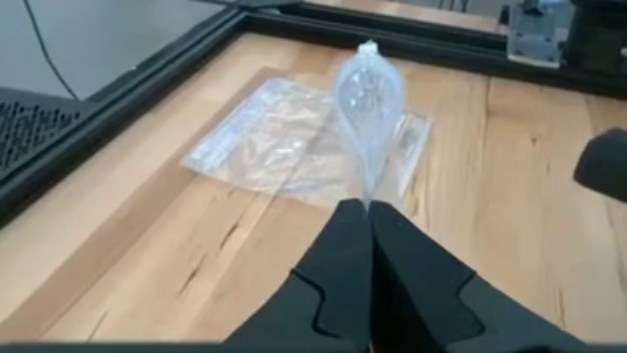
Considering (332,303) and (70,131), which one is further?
(70,131)

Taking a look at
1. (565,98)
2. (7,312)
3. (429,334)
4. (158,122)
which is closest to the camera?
(429,334)

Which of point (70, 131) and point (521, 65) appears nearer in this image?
point (70, 131)

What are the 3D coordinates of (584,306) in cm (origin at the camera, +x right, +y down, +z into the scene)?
(15.2, 7.2, 31.9)

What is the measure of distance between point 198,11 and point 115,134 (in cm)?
239.1

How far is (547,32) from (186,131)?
0.405m

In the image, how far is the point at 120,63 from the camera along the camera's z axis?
217.5 cm

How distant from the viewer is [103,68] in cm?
212.5

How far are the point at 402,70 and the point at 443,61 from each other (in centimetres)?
4.6

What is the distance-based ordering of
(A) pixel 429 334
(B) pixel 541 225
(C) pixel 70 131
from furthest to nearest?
(C) pixel 70 131 > (B) pixel 541 225 > (A) pixel 429 334

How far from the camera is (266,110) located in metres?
0.477

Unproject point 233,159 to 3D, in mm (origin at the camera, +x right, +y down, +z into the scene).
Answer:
(-59, -13, 415)

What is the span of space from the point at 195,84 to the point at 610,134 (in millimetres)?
347

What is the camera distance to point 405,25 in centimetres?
61.1

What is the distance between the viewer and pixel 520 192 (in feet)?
1.323

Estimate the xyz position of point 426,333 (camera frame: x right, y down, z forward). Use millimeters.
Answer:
(13, 18, 67)

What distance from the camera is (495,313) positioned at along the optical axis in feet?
0.214

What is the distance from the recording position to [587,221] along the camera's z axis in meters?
0.380

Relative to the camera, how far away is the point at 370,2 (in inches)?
27.37

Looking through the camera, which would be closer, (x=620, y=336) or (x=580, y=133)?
(x=620, y=336)

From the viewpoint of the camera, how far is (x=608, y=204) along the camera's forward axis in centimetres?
39.7

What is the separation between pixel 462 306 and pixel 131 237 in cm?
30.3

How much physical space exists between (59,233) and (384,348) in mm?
302
